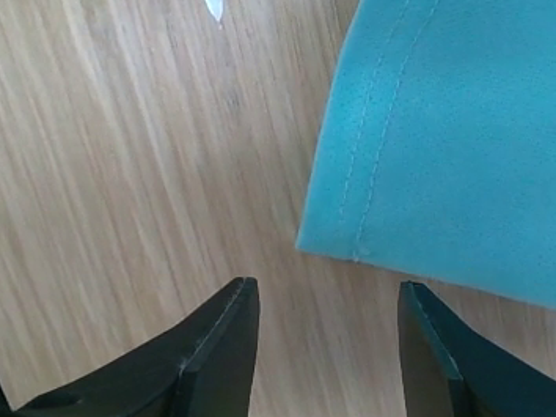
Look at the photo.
The distance between the lens and the spot at <391, 317> is 0.174 m.
Ranking the spot at <476, 380> and the spot at <374, 90> by depth, the farther comes out as the spot at <374, 90>.
The camera's distance to the spot at <52, 268> comes out to 0.181 m.
